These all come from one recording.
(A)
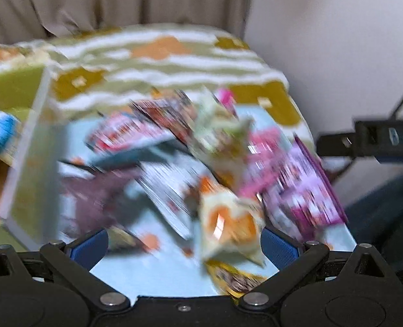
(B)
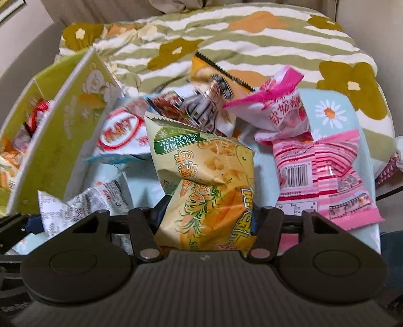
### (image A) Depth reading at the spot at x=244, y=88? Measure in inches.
As far as I can tell, the spot at x=244, y=88 is 34.9 in from the camera.

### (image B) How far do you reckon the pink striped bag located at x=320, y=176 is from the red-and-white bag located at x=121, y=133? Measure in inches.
distance from the pink striped bag located at x=320, y=176 to the red-and-white bag located at x=121, y=133 is roughly 8.0 in

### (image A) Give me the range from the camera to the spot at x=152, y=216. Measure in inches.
The depth of the spot at x=152, y=216 is 12.8 in.

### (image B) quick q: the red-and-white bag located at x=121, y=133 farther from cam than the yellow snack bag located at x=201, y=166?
yes

